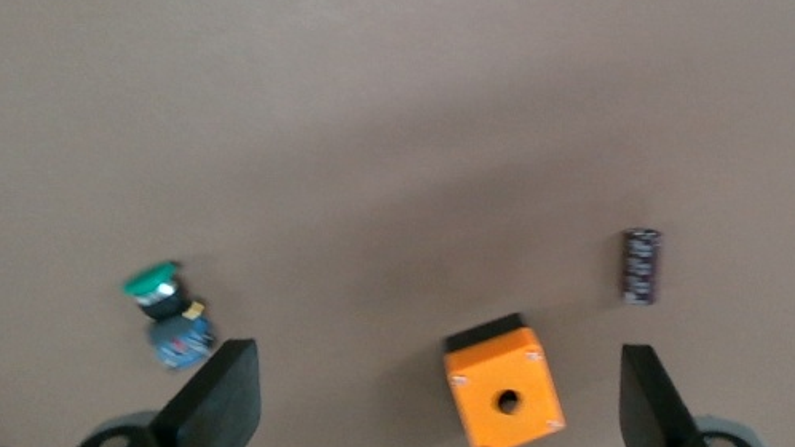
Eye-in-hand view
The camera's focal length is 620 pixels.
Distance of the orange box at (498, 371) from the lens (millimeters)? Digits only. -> 484
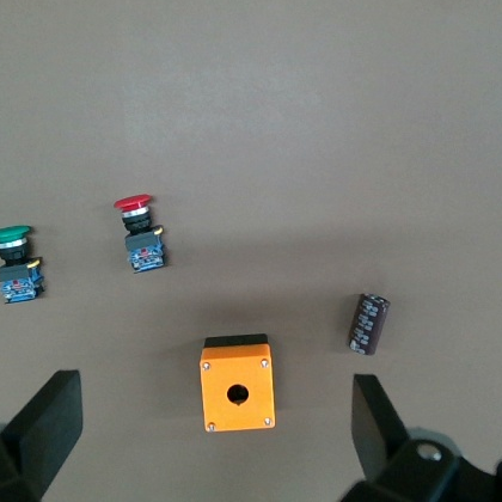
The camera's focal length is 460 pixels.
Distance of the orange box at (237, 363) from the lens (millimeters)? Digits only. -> 469
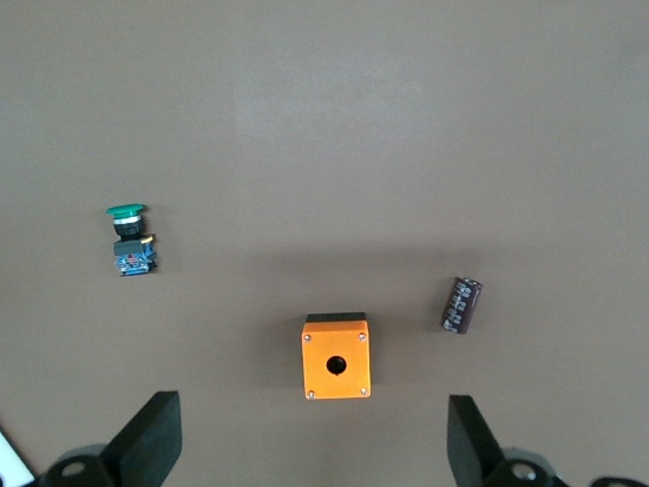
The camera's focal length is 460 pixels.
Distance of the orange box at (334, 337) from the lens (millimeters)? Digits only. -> 495
